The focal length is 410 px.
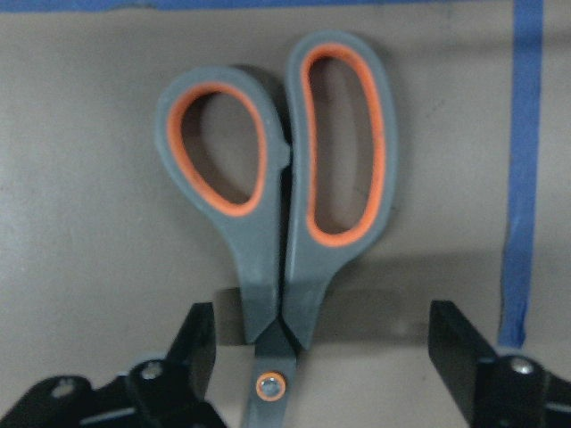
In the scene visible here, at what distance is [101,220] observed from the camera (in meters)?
0.150

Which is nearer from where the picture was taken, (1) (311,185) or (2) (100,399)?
(2) (100,399)

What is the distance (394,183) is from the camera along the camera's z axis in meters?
0.143

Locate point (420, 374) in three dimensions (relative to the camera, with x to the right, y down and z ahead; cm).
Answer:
(5.0, 6.2, 15.8)

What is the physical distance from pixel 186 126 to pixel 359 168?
0.064m

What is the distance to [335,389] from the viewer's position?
159mm

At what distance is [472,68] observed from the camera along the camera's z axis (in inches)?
5.80

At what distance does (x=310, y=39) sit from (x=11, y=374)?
16.6cm

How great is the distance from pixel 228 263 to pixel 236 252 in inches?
0.52

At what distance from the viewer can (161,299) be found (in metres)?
0.153

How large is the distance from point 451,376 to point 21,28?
182mm

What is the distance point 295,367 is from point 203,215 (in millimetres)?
67

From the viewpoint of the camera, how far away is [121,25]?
14.4 cm

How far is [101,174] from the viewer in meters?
0.149

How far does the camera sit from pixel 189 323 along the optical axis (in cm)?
12.4

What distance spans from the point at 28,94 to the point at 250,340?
11.8 centimetres

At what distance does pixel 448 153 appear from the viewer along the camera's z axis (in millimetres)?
150

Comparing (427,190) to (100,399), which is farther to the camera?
(427,190)

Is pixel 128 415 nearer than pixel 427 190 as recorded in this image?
Yes

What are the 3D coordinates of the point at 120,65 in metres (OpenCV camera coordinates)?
(-0.059, -0.052, 0.145)

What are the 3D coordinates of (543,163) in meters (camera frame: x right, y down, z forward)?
(0.093, -0.018, 0.151)
